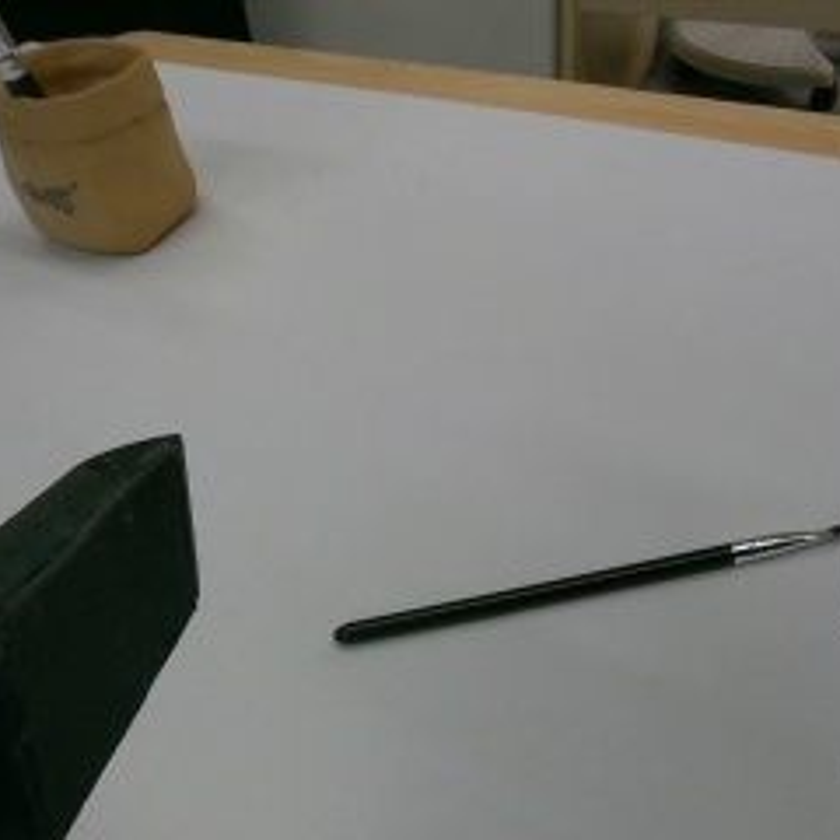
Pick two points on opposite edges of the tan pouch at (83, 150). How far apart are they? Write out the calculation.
Actual size ≈ 7.5 cm
Edge pixels: (12, 179), (169, 117)
Apparent size = √((169 − 12)² + (179 − 117)²) = 169 px
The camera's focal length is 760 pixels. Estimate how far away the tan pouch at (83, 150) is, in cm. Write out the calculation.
Distance = focal length × actual size ÷ apparent size = 760 × 7.5 ÷ 169 = 33.7 cm
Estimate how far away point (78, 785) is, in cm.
6.9
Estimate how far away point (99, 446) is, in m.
0.272
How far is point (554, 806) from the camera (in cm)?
17.5
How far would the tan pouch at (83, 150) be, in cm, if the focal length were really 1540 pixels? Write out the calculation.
Distance = focal length × actual size ÷ apparent size = 1540 × 7.5 ÷ 169 = 68.3 cm
